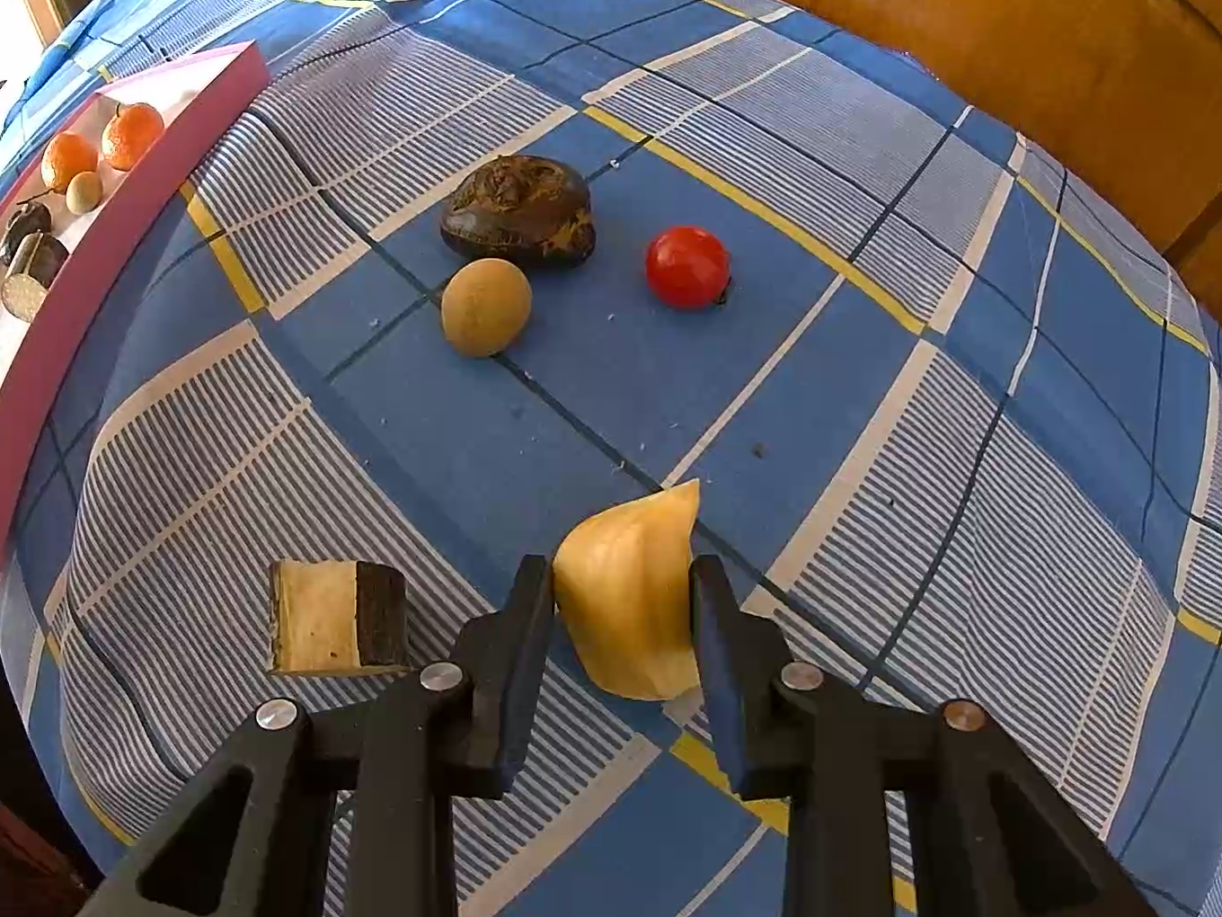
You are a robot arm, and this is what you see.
Operator: I'd like to know which is nearer the camera: the yellow fruit wedge or the dark brown fruit at pixel (523, 208).
Robot: yellow fruit wedge
Operator: What's the z-distance of the tan round fruit at pixel (488, 297) from the camera, in millimeters? Roughly is fine. Number only.
Robot: 147
Operator: Judging by the image, how wide do you think the red fruit at pixel (687, 264) is, in millimeters? Roughly is fine. Number only.
Robot: 25
